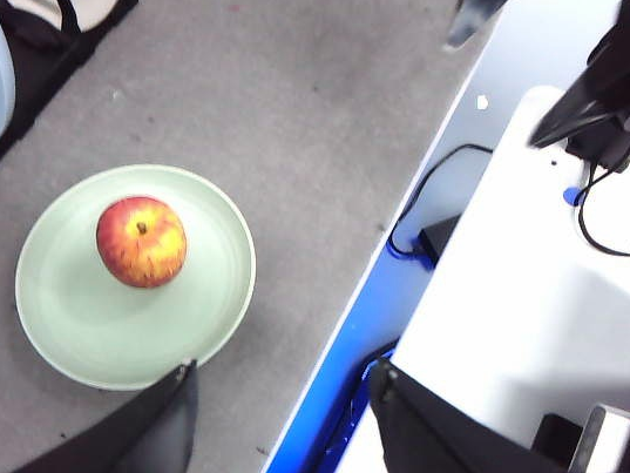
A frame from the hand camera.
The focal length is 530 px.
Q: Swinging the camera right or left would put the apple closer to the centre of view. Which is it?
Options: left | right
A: left
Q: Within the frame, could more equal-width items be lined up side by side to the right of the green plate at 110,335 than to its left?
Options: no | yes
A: yes
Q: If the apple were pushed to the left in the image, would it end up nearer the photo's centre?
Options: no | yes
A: no
